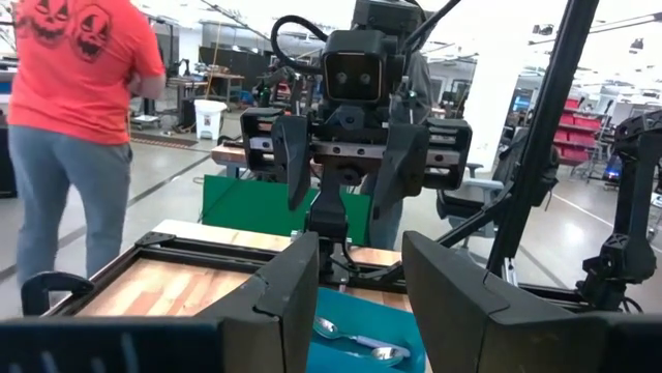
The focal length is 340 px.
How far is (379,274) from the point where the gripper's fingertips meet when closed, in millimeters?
609

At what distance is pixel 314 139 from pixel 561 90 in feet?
1.656

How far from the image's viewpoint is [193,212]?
2980 mm

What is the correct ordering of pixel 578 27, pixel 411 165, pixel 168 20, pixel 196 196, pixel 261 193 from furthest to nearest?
pixel 168 20 > pixel 196 196 > pixel 261 193 > pixel 578 27 > pixel 411 165

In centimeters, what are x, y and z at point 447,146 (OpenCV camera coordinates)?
(9.2, -3.4, 26.8)

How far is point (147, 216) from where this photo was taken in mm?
2791

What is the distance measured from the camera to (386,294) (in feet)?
2.220

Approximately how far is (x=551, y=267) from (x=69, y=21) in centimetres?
348.5

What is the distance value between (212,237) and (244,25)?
4910 mm

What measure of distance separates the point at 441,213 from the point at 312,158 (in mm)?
2126

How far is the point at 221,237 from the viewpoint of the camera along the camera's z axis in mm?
791

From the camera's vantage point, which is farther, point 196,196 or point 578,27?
point 196,196

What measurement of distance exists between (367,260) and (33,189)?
1.414 meters

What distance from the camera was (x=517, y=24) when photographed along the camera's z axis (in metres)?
3.757

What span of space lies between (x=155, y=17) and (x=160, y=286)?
5.720 meters

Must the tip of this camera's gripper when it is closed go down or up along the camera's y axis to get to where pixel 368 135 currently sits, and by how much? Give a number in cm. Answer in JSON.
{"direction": "up", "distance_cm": 6.3}

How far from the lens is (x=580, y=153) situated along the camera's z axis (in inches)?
195.96

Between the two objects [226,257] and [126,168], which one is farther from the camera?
[126,168]

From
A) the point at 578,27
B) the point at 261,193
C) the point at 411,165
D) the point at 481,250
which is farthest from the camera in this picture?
the point at 481,250

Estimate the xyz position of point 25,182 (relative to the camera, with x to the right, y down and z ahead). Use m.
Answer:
(-1.232, -0.025, 1.326)

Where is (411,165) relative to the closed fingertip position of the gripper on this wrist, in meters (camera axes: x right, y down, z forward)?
(0.048, -0.037, 0.142)

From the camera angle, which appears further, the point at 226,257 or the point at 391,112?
the point at 226,257

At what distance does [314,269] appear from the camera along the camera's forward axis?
0.293 feet

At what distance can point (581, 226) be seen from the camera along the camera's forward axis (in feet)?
12.784

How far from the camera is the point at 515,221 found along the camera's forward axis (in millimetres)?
637

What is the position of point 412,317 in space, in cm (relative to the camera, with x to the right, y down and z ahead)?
(12.4, 20.1, 52.3)

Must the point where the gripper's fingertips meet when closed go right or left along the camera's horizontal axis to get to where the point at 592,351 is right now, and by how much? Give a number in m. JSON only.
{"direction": "right", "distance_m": 0.020}
